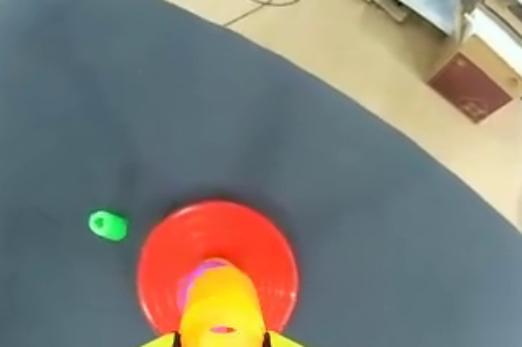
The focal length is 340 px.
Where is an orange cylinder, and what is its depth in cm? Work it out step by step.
Position in the image: (222, 329)
Opposite edges: (180, 321), (263, 321)
Apparent span = 263 − 180 = 83 px
True span ≈ 3.3 cm
Distance = focal length × true span ÷ apparent span = 340 × 3.3 ÷ 83 = 13.5 cm
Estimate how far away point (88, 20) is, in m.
0.43
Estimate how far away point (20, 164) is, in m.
0.39
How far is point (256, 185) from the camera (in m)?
0.40
